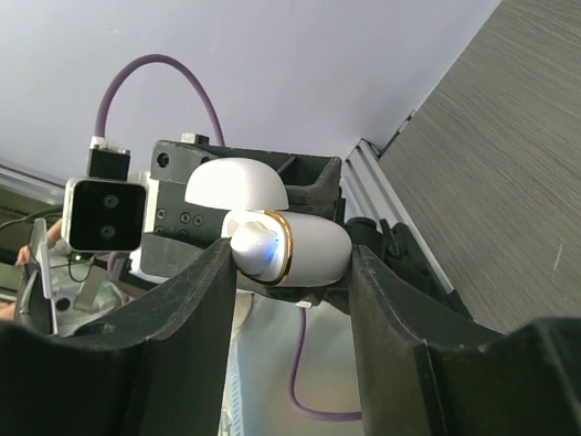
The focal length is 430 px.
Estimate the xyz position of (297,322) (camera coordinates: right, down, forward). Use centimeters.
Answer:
(1.2, 17.0, 70.9)

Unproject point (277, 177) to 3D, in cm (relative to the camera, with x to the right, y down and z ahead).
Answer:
(-0.4, -1.4, 14.9)

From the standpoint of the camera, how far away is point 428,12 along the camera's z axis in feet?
1.967

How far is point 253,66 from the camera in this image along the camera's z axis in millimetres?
618

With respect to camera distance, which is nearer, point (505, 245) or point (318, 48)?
point (505, 245)

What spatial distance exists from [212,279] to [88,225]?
0.548ft

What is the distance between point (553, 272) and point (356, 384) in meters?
0.277

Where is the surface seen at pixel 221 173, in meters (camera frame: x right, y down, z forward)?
(-0.023, -0.015, 0.146)

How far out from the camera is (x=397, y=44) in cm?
62.4

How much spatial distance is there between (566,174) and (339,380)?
0.365 m

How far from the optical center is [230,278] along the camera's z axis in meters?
0.137

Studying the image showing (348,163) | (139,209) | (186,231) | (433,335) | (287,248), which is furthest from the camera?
(348,163)

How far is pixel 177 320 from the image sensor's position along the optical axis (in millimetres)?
82

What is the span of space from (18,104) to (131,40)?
0.634 ft

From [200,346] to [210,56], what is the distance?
0.571m

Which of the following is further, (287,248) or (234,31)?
(234,31)

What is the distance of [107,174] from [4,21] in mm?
440

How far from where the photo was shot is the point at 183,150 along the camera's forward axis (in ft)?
0.732

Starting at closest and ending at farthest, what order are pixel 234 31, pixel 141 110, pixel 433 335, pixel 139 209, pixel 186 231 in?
pixel 433 335 < pixel 186 231 < pixel 139 209 < pixel 234 31 < pixel 141 110

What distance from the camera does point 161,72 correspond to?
1.986 ft

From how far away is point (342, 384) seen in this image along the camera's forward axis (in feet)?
1.856

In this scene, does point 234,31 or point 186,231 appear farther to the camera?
point 234,31

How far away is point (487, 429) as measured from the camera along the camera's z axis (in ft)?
0.162
